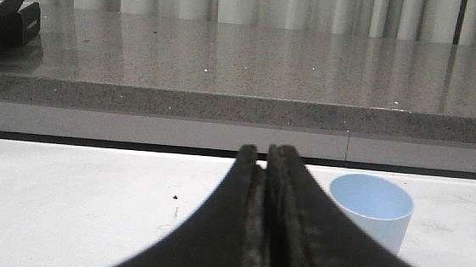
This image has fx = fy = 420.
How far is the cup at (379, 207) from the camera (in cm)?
38.5
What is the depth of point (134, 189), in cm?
50.3
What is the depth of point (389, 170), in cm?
61.4
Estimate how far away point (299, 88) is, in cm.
63.6
